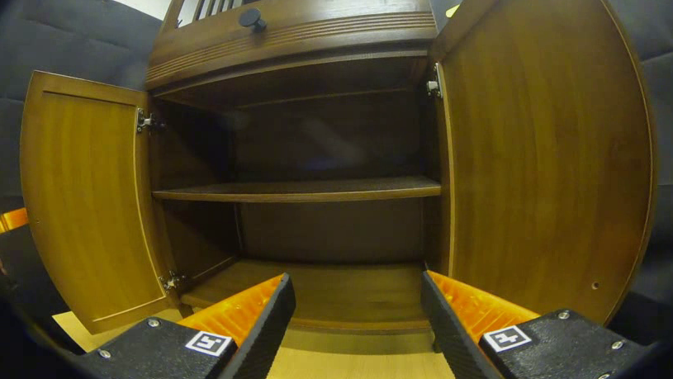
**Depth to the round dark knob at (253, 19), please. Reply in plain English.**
Depth: 32.0 cm.

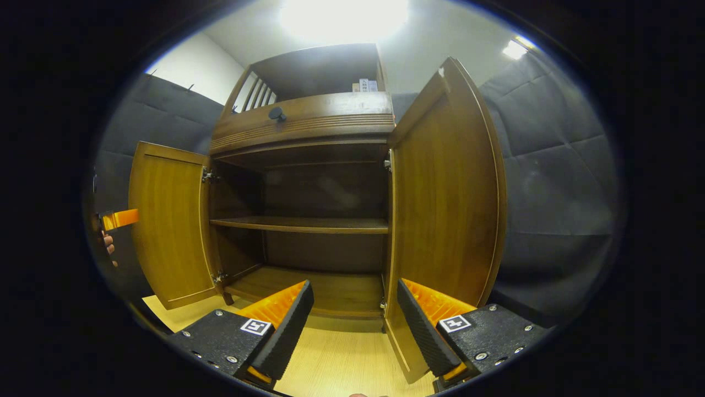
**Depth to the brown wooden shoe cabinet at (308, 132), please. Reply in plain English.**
Depth: 39.2 cm.

